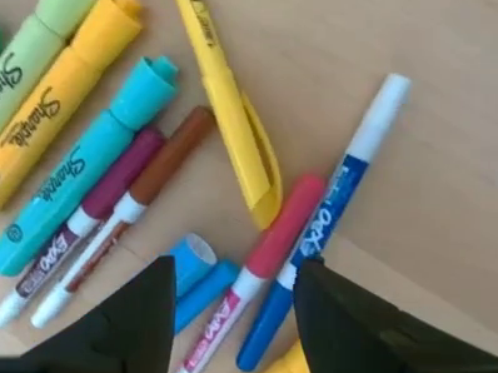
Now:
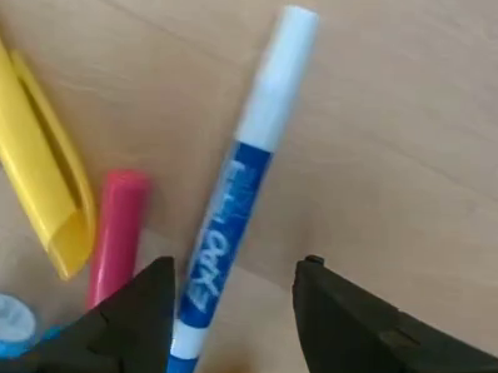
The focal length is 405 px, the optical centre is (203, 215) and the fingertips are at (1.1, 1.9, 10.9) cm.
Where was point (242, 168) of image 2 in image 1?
[346, 171]
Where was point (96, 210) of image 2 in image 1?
[284, 191]
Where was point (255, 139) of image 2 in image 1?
[359, 154]
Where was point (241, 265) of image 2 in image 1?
[338, 233]
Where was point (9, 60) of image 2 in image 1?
[240, 97]
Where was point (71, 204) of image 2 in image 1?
[268, 184]
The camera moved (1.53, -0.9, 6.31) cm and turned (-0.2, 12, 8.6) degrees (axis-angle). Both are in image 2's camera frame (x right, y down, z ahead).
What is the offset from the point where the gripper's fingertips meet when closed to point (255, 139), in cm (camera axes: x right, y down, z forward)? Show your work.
Match in image 1: (359, 154)
Lens distortion: small
Corrected for the turn = (359, 154) rotated by (0.2, -12, -8.6) degrees = (258, 140)
Parallax in x = 258 - 255 = 3 px, too small to triangulate
Depth by eye: about 10.0 cm
Right of the camera = (x - centre x) * depth / focal length = (255 - 203) * 10.0 / 405 = 1.3 cm
Down from the camera = (y - centre y) * depth / focal length = (139 - 215) * 10.0 / 405 = -1.9 cm
From the fingertips = (right, down, depth) - fingertips = (1.3, -1.9, 10.0) - (1.1, 1.9, 10.9) = (0.2, -3.8, -0.9) cm
Between the fingers? no
